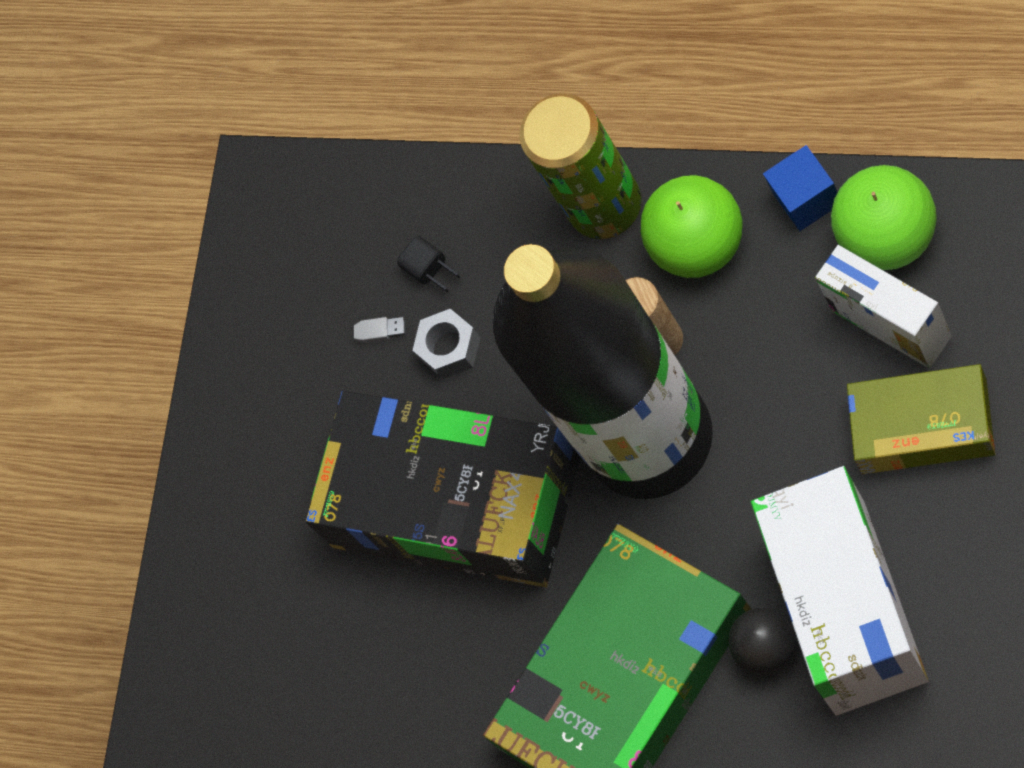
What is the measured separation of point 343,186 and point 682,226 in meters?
0.278

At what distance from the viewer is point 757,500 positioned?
2.143 meters

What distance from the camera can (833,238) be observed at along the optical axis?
7.465ft

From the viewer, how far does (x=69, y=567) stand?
3.107 m

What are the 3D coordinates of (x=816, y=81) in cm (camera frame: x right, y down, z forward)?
(27.7, -27.5, 307.1)

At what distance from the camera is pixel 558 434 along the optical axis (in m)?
2.218

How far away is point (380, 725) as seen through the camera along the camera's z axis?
2.244 metres

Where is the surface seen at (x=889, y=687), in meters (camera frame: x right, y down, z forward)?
(0.240, 0.193, 2.141)

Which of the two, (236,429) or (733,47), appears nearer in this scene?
(236,429)

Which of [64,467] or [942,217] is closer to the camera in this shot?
[942,217]

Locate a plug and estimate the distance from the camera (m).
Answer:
[379,329], 2.334 m

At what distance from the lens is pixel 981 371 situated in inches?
85.98

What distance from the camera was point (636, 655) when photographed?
217.2 cm

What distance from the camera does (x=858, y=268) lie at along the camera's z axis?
7.196 feet

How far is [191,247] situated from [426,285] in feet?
2.879

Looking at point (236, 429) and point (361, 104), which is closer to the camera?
point (236, 429)

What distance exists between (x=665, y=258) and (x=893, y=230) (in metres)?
0.156

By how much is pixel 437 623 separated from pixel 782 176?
1.242 feet
